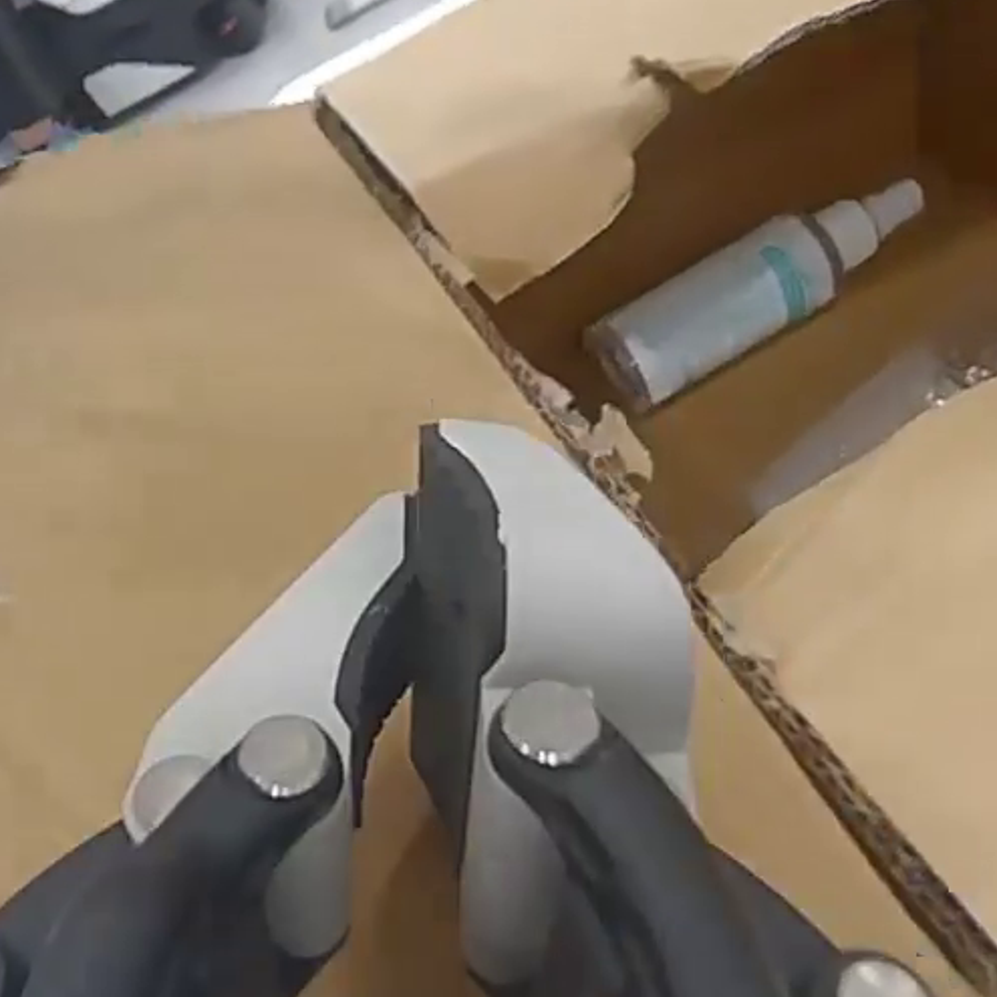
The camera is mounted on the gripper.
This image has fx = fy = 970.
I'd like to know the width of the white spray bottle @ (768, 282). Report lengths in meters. The breadth of the white spray bottle @ (768, 282) is about 0.040 meters.
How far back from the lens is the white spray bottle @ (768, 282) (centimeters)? From where the picture was taken, the white spray bottle @ (768, 282) is about 35.7 centimeters away.
